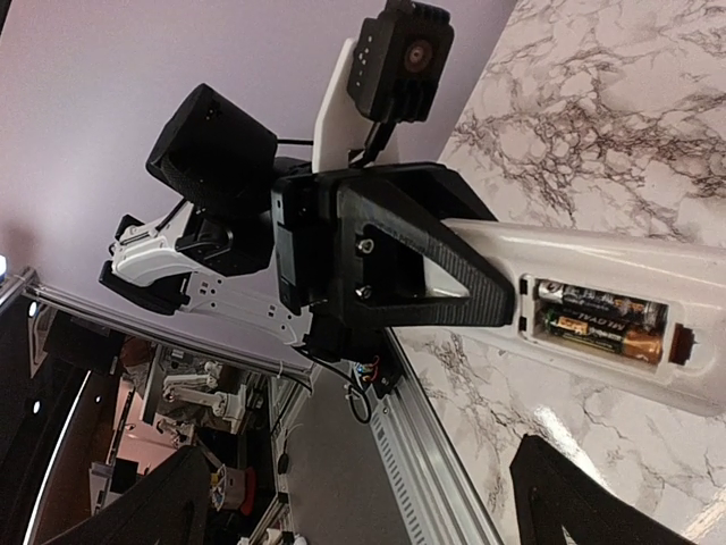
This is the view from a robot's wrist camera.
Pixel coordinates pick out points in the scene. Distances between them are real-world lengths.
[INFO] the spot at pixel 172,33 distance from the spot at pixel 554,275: 74 centimetres
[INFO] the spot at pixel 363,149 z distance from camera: 18 centimetres
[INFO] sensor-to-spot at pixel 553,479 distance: 7 centimetres
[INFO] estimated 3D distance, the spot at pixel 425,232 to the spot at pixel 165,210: 70 centimetres
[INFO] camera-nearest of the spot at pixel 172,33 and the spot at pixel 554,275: The spot at pixel 554,275
